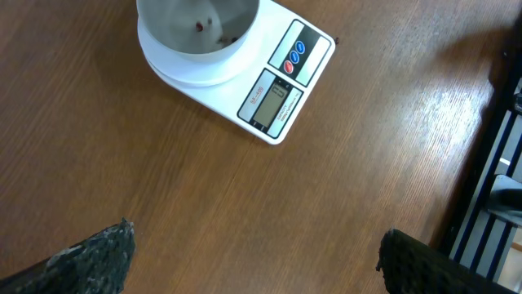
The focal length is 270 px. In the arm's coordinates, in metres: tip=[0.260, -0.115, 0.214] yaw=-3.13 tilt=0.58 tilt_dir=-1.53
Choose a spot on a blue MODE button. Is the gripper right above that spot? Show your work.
Blue MODE button: pixel (299, 46)
Spot straight below the gripper: (263, 199)
Offset right in the picture ≈ 0.042 m
Offset up in the picture ≈ 0.185 m
Picture right, in the arm's axes = (cos(yaw), sin(yaw)) = (cos(-3.13), sin(-3.13)) = (-1.000, -0.012)
Picture up, in the arm's axes = (-sin(yaw), cos(yaw)) = (0.012, -1.000)
Move = offset right × picture right + offset up × picture up = 0.042 × (-1.000, -0.012) + 0.185 × (0.012, -1.000) = (-0.040, -0.186) m
Goal = tip + move = (0.260, -0.115) + (-0.040, -0.186) = (0.220, -0.301) m
Length of the move = √((-0.040)² + (-0.186)²) = 0.190 m
Lined up (within 0.02 m)? 0.190 ≥ 0.02, so no
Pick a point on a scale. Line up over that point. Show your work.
Scale: pixel (254, 86)
Spot straight below the gripper: (263, 199)
Offset right in the picture ≈ -0.011 m
Offset up in the picture ≈ 0.132 m
Picture right, in the arm's axes = (cos(yaw), sin(yaw)) = (cos(-3.13), sin(-3.13)) = (-1.000, -0.012)
Picture up, in the arm's axes = (-sin(yaw), cos(yaw)) = (0.012, -1.000)
Move = offset right × picture right + offset up × picture up = -0.011 × (-1.000, -0.012) + 0.132 × (0.012, -1.000) = (0.013, -0.132) m
Goal = tip + move = (0.260, -0.115) + (0.013, -0.132) = (0.273, -0.247) m
Length of the move = √(0.013² + (-0.132)²) = 0.133 m
Lined up before the move (within 0.02 m)? 0.133 ≥ 0.02, so no
